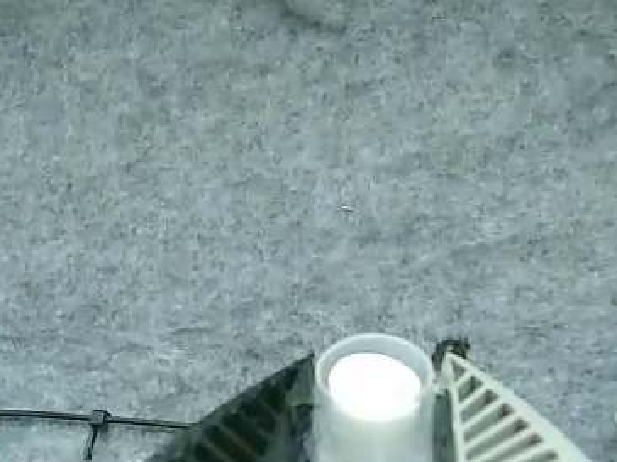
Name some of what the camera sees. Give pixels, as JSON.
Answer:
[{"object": "small white-capped bottle", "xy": [370, 391]}, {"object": "thin black cable tie", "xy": [94, 420]}]

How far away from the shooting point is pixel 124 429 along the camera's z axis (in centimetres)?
21.3

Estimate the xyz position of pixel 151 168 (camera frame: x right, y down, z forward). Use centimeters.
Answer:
(-4.8, -1.9, 23.7)

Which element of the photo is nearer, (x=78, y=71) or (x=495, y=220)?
(x=495, y=220)

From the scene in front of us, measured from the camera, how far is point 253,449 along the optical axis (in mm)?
111

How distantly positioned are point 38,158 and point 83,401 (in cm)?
8.0

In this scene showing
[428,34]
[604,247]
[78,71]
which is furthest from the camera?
[78,71]

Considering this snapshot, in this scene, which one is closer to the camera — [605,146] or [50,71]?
[605,146]

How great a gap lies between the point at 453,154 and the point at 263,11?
0.078 m

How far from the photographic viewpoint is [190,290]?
0.222 metres

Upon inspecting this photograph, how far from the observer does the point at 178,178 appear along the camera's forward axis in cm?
23.4

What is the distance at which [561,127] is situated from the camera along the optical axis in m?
0.214

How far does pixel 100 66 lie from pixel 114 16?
18mm

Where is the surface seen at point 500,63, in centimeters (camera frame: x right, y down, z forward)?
(5.6, -4.9, 22.4)

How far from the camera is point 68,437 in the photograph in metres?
0.216

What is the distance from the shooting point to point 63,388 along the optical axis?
0.221 metres

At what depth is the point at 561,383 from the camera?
19.4 cm

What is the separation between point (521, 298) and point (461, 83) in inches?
2.60
